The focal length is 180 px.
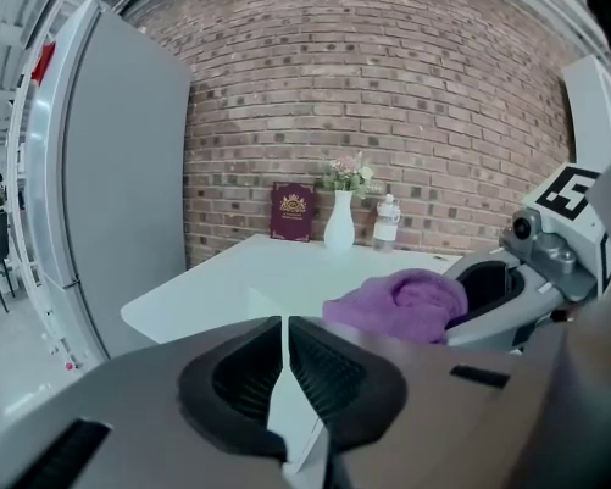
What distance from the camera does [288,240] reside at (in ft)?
2.327

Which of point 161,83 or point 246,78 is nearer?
point 161,83

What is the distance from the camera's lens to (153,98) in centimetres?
40.5

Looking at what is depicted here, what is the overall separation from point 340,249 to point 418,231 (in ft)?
1.165

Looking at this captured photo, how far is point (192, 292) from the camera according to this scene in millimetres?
308

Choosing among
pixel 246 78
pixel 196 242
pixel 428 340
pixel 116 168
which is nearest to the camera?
pixel 428 340

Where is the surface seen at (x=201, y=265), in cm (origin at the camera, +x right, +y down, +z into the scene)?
(-25.7, 5.6, 41.8)

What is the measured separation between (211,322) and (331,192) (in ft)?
1.977

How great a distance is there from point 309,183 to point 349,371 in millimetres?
695

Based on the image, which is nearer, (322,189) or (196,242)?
(322,189)

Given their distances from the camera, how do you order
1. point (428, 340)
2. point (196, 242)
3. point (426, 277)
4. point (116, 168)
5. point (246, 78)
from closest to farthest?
point (428, 340)
point (426, 277)
point (116, 168)
point (246, 78)
point (196, 242)

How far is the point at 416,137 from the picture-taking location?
23.61 inches

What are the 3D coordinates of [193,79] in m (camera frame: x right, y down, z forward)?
(-0.531, -0.807, 0.597)

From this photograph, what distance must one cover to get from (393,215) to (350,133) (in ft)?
1.126

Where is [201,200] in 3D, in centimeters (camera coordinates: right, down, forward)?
(-48.3, -20.2, 76.4)

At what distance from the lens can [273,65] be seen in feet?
1.849

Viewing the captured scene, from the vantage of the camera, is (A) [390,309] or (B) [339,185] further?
(B) [339,185]

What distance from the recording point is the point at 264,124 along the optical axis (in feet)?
2.118

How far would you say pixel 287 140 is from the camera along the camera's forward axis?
0.657m

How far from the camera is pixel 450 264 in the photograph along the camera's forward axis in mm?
591

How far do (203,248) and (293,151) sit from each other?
625 mm

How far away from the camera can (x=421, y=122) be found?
58.0 centimetres

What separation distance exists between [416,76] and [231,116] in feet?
2.628
